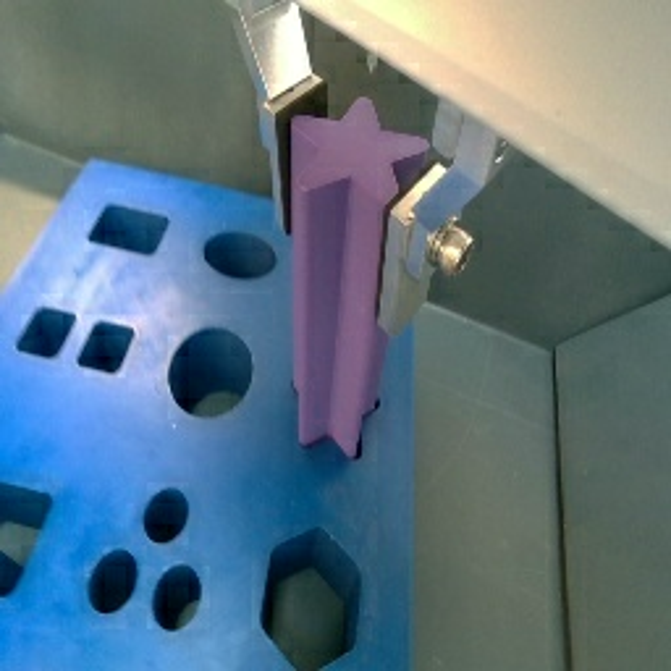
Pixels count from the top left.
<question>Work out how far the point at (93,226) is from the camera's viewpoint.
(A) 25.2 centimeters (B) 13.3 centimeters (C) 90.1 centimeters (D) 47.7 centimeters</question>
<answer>(A)</answer>
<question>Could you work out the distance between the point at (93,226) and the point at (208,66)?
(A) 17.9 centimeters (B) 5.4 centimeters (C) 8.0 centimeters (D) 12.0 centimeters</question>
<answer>(D)</answer>
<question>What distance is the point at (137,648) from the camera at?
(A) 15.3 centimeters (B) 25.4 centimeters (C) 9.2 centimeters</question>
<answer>(A)</answer>
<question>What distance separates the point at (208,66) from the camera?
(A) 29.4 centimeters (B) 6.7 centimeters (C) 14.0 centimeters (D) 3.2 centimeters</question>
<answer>(A)</answer>
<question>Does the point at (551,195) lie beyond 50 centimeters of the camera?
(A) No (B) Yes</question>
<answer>(A)</answer>
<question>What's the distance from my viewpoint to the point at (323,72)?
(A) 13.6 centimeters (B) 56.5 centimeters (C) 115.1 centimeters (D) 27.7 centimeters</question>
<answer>(D)</answer>
